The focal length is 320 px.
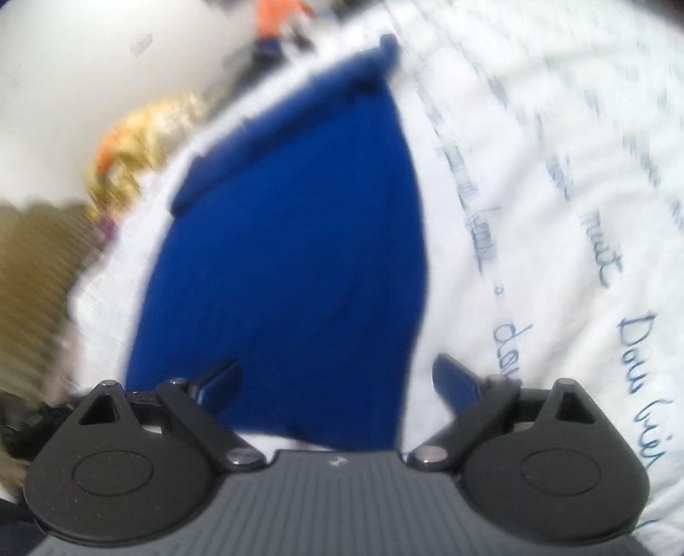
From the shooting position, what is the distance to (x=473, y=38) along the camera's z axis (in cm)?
26.3

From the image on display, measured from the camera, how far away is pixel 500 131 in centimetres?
18.3

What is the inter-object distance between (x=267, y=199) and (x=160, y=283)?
0.214 m

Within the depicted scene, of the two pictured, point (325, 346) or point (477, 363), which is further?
point (325, 346)

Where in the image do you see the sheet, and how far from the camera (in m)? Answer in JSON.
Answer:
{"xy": [535, 171], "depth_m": 0.155}

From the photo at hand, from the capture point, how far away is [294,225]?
10.57 inches

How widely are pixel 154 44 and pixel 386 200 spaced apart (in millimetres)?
2531

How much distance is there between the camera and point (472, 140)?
0.639 ft

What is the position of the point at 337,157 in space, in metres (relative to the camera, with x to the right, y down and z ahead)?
(-0.003, -0.123, 0.283)

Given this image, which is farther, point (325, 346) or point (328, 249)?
point (328, 249)

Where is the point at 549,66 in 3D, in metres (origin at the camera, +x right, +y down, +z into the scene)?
(0.183, -0.193, 0.180)

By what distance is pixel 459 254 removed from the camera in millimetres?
165

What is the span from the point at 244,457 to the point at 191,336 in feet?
0.874

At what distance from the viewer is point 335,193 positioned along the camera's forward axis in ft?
0.843

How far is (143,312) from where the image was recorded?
39.6 centimetres

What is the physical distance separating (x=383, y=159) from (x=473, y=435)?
0.744 ft

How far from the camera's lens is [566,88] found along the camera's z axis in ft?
0.532

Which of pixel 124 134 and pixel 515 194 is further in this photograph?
pixel 124 134
